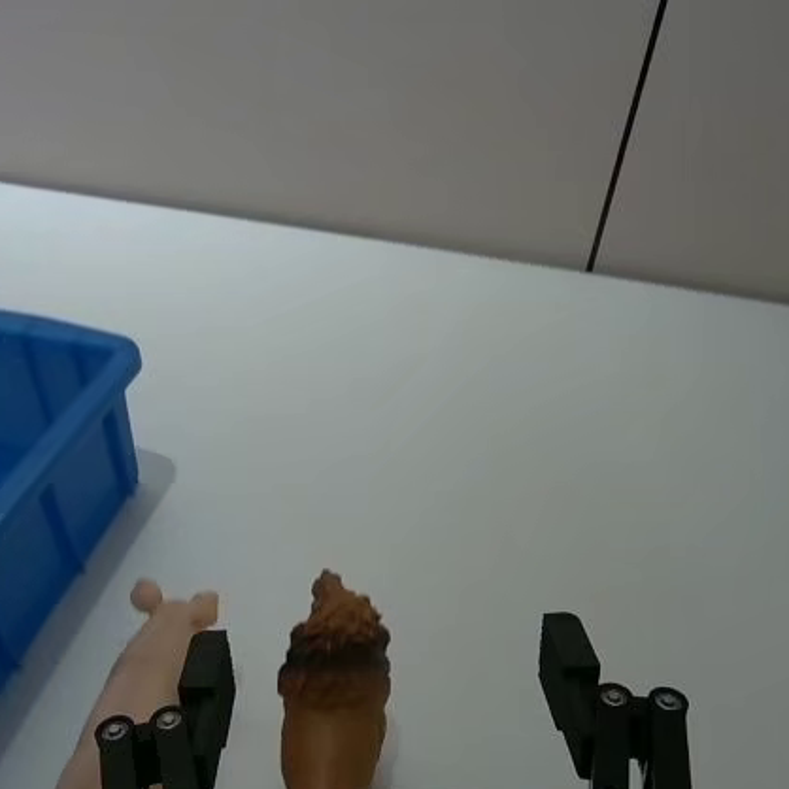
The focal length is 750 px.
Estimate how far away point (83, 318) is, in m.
0.447
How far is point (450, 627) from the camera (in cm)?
30.0
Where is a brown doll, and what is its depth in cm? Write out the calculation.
Position in the image: (333, 680)
Endpoints: (282, 694), (389, 690)
Apparent span = sqrt((389 - 282)^2 + (694 - 690)^2) = 107 px
Real span ≈ 3.1 cm
Depth = focal length * real span / apparent span = 750 * 3.1 / 107 = 21.7 cm
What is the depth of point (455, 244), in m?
0.537
